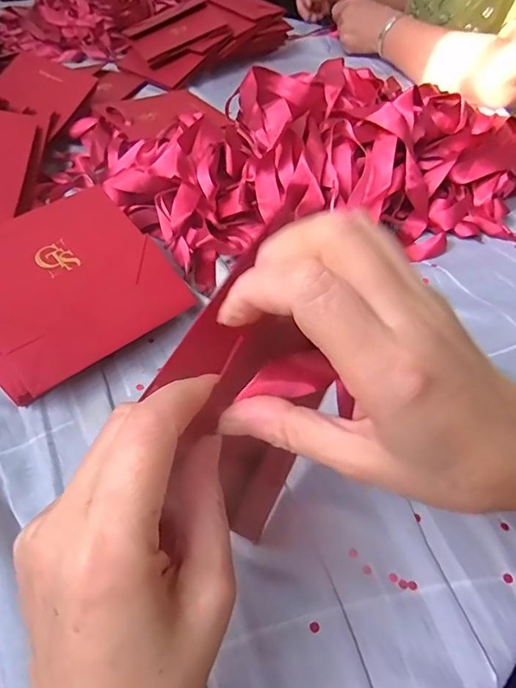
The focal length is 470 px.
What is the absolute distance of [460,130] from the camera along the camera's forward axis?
508 mm

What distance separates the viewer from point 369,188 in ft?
1.435

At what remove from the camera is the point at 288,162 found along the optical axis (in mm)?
413

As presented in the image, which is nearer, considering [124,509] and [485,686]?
[124,509]

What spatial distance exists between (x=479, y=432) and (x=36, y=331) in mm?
290

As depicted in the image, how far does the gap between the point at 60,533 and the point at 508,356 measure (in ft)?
1.171

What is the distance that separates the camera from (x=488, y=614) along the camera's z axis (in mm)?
257

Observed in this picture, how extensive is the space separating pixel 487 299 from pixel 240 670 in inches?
13.68

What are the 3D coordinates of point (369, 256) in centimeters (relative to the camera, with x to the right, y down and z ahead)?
(3.7, -2.9, 15.8)

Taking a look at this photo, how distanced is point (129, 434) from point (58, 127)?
1.836ft

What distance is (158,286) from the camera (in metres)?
0.368

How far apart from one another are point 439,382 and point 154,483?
0.093 metres

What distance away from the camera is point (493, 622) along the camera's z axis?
25.4cm

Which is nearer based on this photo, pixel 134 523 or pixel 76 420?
pixel 134 523

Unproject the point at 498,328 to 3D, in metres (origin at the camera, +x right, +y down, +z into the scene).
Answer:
(0.199, -0.013, 0.395)

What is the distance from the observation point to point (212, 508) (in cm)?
16.6

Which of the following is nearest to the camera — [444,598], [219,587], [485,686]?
[219,587]

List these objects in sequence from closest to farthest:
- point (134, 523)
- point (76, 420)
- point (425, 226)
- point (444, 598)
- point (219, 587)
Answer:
point (134, 523)
point (219, 587)
point (444, 598)
point (76, 420)
point (425, 226)

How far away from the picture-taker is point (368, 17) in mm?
743

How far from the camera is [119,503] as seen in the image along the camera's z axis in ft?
0.433

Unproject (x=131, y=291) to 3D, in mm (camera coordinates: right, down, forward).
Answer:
(-98, -40, 360)

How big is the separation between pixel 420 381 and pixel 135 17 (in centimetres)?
91.8

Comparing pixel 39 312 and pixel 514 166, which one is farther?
pixel 514 166
